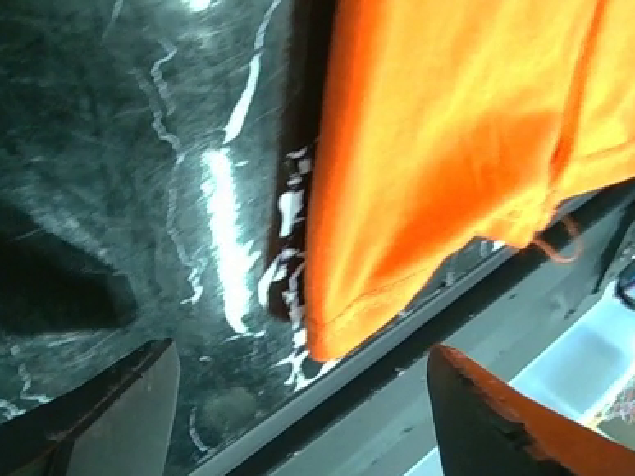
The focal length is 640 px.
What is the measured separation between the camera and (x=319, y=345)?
19.3 cm

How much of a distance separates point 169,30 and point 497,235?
14.7 cm

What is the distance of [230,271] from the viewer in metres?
0.17

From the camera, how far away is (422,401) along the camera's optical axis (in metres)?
0.33

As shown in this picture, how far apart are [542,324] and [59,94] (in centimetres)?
35.2

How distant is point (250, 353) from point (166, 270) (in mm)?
55

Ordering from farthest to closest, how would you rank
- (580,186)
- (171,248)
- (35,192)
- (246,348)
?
(580,186), (246,348), (171,248), (35,192)

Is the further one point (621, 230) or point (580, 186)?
point (621, 230)

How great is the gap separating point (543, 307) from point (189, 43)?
0.32 metres

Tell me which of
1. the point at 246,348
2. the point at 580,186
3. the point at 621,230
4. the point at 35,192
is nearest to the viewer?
the point at 35,192

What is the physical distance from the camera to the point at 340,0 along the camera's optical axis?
13.6 centimetres

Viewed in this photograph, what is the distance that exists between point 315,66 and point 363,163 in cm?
2.7

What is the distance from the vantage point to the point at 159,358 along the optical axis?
0.13 metres

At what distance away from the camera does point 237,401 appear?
20.4cm

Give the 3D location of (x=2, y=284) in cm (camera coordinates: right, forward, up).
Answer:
(-6.0, 12.0, -0.9)

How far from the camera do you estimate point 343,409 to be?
27.1 centimetres

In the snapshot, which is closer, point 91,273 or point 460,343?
point 91,273

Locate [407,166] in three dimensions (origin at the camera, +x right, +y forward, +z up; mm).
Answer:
(25, 180, 20)

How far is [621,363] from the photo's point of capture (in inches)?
30.53

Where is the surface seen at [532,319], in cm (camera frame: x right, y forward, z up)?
(12.8, 37.9, -4.9)

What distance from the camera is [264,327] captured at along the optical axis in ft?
0.62

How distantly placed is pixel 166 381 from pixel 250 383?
0.07 meters
